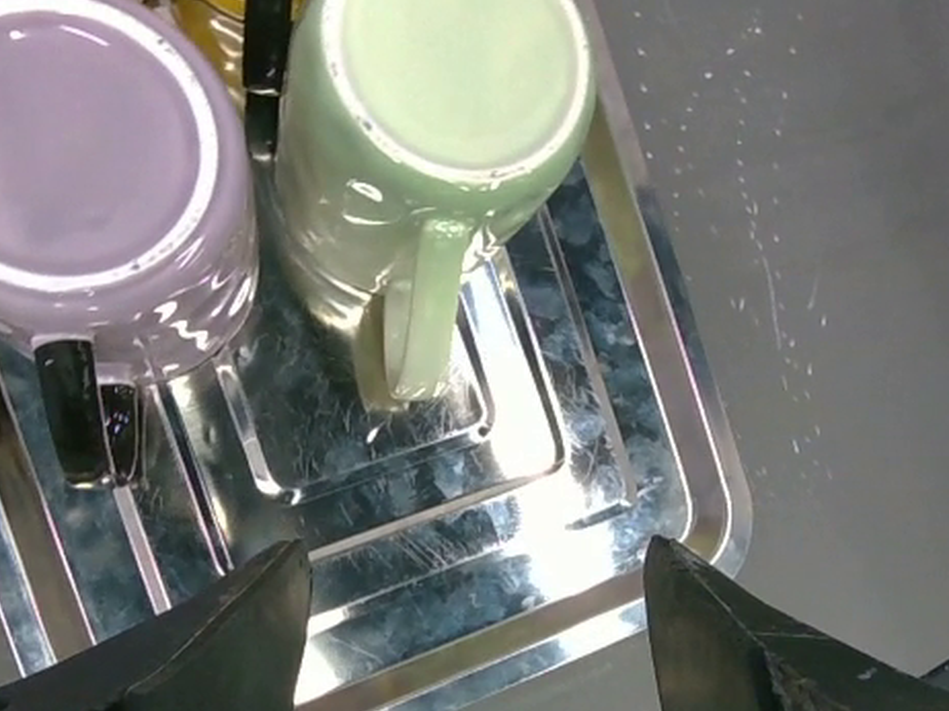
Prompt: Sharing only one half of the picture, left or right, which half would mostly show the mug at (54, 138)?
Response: Left

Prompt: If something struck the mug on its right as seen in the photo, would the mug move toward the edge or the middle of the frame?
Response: The edge

